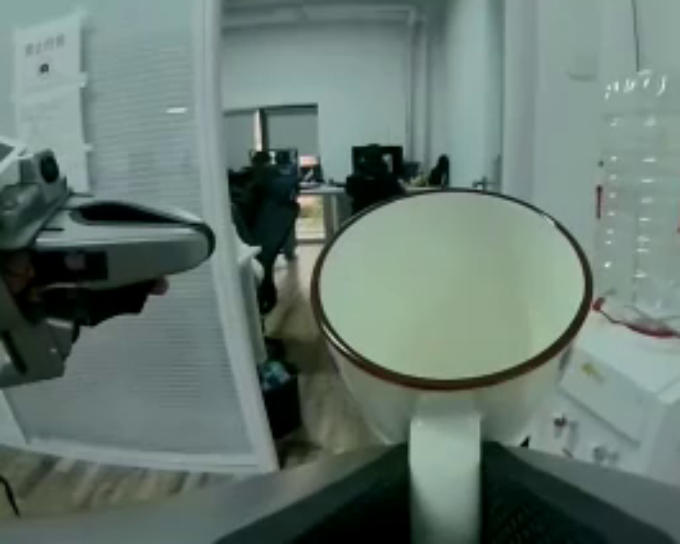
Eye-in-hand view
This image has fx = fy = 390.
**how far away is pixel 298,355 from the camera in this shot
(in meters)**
2.374 m

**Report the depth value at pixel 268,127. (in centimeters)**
474.9 cm

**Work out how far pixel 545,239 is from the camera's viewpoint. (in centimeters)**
10.8 cm

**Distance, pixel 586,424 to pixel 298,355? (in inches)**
75.2 in

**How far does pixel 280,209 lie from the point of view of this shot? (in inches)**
94.6 in

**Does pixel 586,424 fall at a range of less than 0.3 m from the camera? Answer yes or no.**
no

